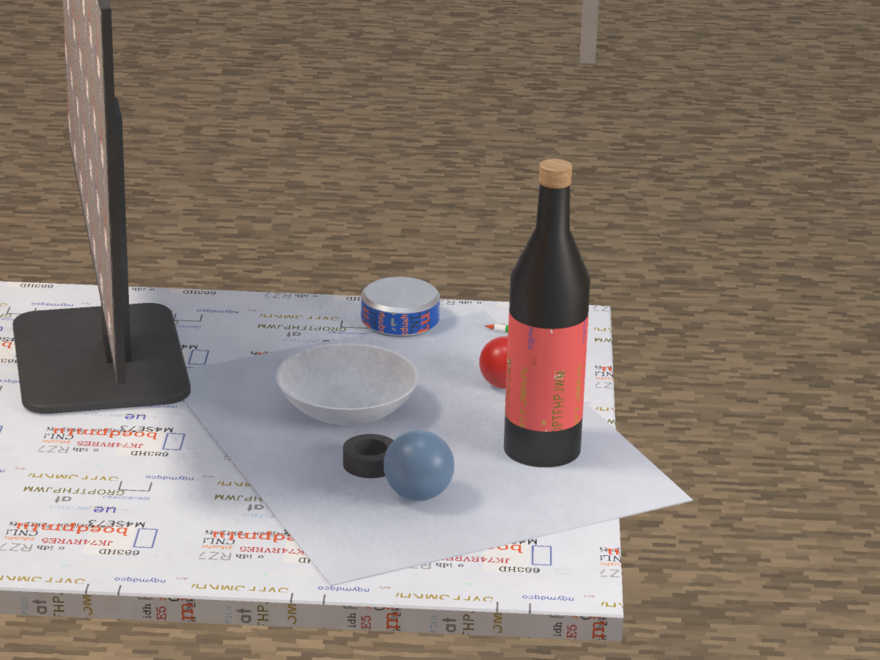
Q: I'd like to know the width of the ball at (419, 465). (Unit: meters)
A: Approx. 0.07 metres
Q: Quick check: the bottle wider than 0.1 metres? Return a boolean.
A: False
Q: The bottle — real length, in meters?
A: Approx. 0.31 metres
